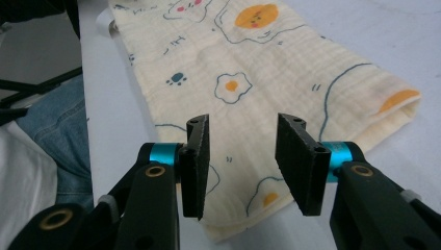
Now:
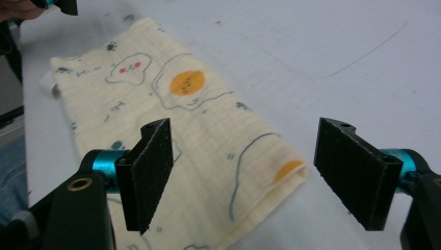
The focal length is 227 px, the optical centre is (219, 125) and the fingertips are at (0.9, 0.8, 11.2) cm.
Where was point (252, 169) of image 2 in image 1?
[347, 99]
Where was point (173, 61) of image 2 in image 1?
out of view
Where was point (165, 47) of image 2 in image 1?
out of view
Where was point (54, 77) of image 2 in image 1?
[112, 13]
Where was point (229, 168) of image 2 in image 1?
[314, 99]
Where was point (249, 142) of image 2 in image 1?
[340, 71]
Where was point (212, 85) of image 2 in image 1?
[288, 17]
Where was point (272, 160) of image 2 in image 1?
[375, 89]
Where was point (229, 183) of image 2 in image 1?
[315, 115]
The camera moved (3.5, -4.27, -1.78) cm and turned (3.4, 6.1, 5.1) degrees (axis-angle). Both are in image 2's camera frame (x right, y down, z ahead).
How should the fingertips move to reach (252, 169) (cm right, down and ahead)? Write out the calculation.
In image 1: (347, 99)
Lens distortion: small
With the camera's turn undone = (347, 99) rotated by (-3.4, -6.1, -5.1) degrees = (314, 104)
Disparity in y = 104 − 169 = -65 px
Pixels from centre = 104 − 125 = -21 px
Depth = (focal length × move down − pixels from centre × move ahead) ÷ disparity = (227 × (-4.27) − (-21) × (-1.78)) ÷ (-65) = (-969.29 − 37.38) ÷ (-65) = -1006.67 ÷ (-65) = 15.5 cm
Right of the camera = (x − centre x) × depth ÷ focal length = (252 − 219) × 15.5 ÷ 227 = 2.3 cm
Down from the camera = (y − centre y) × depth ÷ focal length = (169 − 125) × 15.5 ÷ 227 = 3.0 cm
From the fingertips = (right, down, depth) − fingertips = (2.3, 3.0, 15.5) − (0.9, 0.8, 11.2) = (1.4, 2.2, 4.3) cm
Is that point where the fingertips would close? no
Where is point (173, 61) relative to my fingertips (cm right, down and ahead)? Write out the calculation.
In image 1: out of view, so can't triangulate
Depth by eye ≈ 23.2 cm
Right of the camera = (x − centre x) × depth ÷ focal length = (173 − 219) × 23.2 ÷ 227 = -4.7 cm
Down from the camera = (y − centre y) × depth ÷ focal length = (61 − 125) × 23.2 ÷ 227 = -6.5 cm
From the fingertips = (right, down, depth) − fingertips = (-4.7, -6.5, 23.2) − (0.9, 0.8, 11.2) = (-5.6, -7.3, 12.0) cm
Is that point where the fingertips would close? no
